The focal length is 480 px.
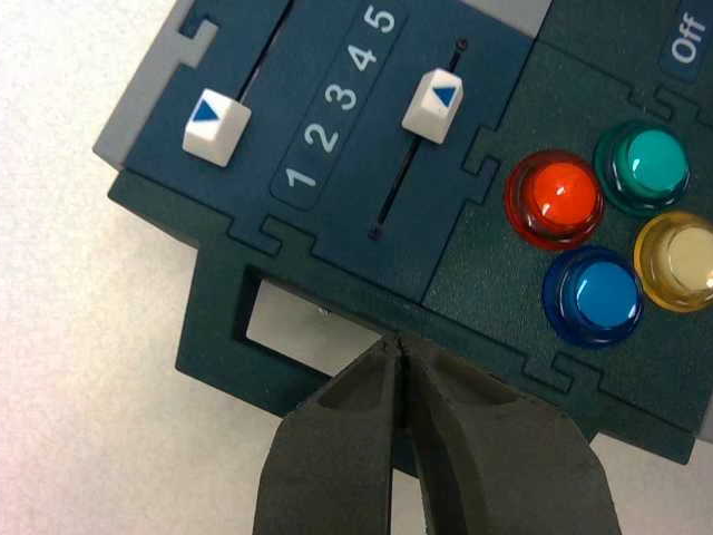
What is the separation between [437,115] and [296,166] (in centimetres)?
4.5

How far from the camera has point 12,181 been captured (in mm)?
229

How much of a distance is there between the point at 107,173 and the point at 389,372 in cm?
19.2

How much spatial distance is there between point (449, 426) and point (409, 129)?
9.5 cm

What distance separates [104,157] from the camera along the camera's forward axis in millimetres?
147

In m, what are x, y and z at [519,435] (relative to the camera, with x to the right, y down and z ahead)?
(0.026, 0.027, 0.076)

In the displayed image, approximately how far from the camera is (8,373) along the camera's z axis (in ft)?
0.718

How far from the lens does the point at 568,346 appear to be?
150 millimetres

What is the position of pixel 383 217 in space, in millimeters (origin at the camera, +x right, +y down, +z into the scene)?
(9, -15, 150)

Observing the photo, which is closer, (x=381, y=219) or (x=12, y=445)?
(x=381, y=219)

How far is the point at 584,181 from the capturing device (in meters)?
0.148

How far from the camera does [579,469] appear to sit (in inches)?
2.72

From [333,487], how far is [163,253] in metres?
0.188

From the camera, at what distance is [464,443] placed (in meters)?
0.077

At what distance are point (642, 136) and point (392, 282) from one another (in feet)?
0.304

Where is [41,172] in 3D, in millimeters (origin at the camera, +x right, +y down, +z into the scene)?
(-149, -45, 231)

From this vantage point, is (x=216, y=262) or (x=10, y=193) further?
(x=10, y=193)

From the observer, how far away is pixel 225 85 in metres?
0.151

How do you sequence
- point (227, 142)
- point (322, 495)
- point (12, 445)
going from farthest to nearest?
point (12, 445) > point (227, 142) > point (322, 495)

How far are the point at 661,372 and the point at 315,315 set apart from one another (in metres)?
0.142

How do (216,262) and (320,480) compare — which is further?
(216,262)

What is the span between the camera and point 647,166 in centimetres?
15.0

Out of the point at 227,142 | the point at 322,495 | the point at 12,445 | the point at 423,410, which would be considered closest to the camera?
the point at 322,495
